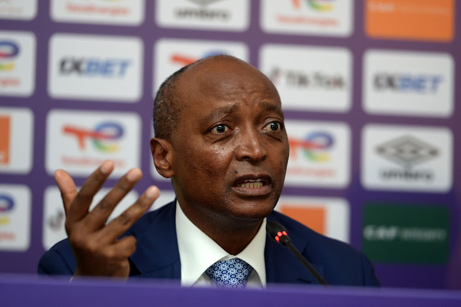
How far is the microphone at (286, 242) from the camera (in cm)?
272.3
